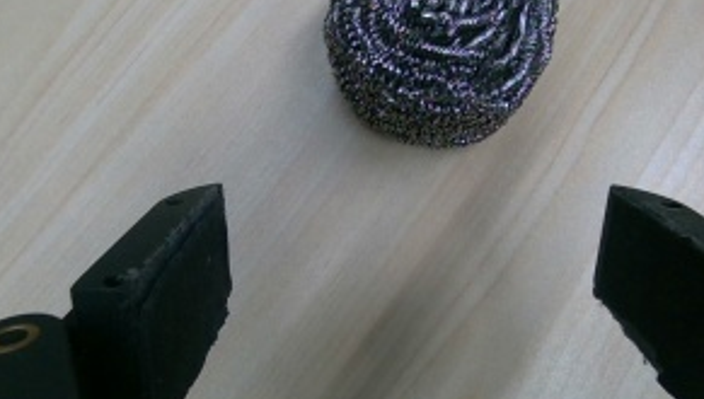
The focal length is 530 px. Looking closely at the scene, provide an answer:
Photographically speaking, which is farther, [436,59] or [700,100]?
[700,100]

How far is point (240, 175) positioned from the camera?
151 millimetres

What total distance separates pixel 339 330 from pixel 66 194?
0.285 feet

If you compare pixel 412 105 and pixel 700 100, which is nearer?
pixel 412 105

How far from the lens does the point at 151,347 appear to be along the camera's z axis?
0.225 feet

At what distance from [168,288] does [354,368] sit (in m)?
0.077

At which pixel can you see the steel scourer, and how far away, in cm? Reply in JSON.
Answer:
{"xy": [443, 25], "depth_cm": 11.6}

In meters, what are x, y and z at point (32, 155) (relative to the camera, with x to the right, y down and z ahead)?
(-0.093, -0.013, 0.155)

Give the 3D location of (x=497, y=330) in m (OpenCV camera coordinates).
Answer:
(0.039, 0.035, 0.140)

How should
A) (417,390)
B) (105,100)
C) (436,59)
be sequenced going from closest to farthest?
(436,59), (417,390), (105,100)

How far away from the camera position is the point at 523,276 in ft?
0.467

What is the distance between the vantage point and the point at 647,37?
0.158m

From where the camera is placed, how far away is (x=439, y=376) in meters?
0.138

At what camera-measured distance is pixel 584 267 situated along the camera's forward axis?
142mm

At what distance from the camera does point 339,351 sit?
14.0 cm

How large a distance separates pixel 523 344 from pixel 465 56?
0.077 metres

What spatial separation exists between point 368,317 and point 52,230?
9.2 cm

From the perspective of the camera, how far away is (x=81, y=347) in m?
0.068
